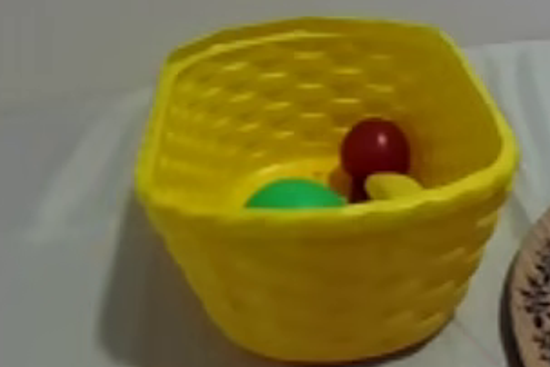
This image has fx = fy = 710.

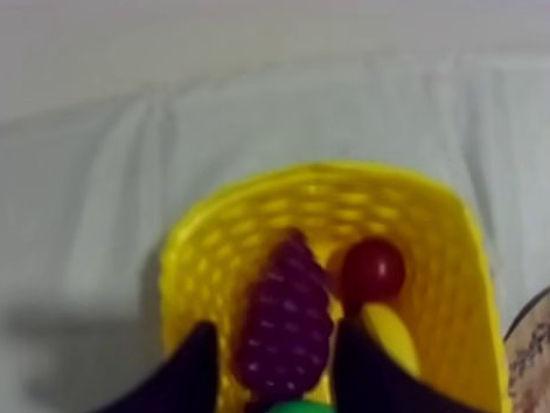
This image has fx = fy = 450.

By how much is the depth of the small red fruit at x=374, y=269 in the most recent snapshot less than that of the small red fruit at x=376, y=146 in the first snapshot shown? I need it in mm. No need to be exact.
150 mm
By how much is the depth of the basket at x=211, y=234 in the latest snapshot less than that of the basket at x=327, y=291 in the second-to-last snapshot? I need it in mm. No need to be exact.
48 mm
